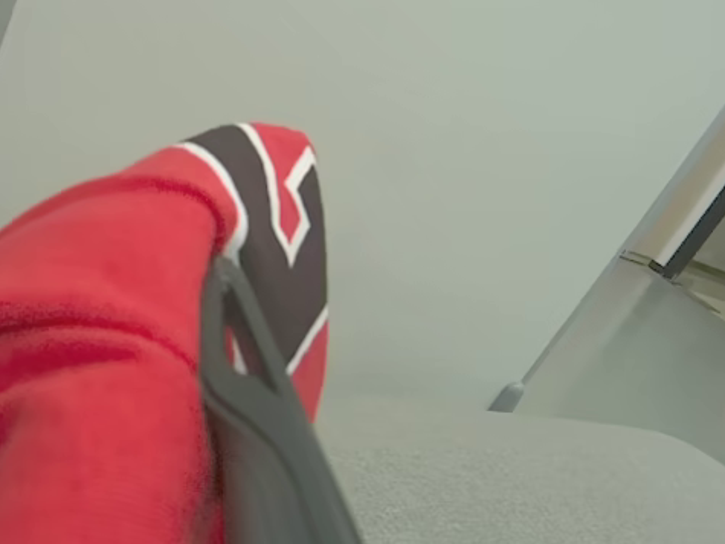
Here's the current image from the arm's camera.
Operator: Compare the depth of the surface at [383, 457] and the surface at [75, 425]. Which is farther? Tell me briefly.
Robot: My answer is the surface at [383, 457].
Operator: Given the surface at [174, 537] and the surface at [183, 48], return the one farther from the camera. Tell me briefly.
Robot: Farther: the surface at [183, 48]
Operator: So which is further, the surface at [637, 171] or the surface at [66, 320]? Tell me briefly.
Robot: Probably the surface at [637, 171].
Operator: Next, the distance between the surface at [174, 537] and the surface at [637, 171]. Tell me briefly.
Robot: About 46.4 inches.
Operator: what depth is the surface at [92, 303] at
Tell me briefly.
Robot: Roughly 3.1 inches.
